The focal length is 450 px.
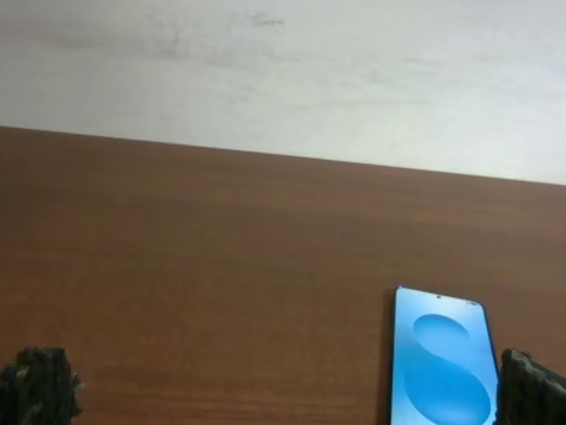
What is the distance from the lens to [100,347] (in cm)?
31.0

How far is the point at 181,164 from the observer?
0.573m

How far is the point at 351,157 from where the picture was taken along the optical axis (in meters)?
0.632

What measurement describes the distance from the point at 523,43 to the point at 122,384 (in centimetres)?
56.6

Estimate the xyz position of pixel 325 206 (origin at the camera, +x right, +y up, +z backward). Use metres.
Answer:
(0.049, 0.007, -0.513)

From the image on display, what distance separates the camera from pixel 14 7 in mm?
560

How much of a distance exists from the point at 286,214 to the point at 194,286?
0.489 feet

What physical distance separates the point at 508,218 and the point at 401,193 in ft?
0.418

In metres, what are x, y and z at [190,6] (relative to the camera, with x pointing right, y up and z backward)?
(-0.110, 0.248, -0.546)

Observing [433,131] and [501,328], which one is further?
[433,131]

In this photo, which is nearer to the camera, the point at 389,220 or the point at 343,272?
the point at 343,272

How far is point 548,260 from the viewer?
45.4 centimetres

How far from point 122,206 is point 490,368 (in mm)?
373

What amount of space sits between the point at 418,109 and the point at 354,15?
0.145m

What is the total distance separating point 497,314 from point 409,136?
0.303 metres

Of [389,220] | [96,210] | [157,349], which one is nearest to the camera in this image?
[157,349]

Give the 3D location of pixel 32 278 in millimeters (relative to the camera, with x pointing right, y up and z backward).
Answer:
(-201, -53, -364)

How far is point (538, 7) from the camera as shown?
0.519 meters

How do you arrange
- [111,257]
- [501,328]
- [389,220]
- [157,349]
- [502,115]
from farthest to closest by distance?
[502,115] > [389,220] > [111,257] > [501,328] > [157,349]

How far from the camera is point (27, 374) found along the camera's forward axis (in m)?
0.081

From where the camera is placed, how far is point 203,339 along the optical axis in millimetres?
324

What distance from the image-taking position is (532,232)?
500 mm

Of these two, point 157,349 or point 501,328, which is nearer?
point 157,349
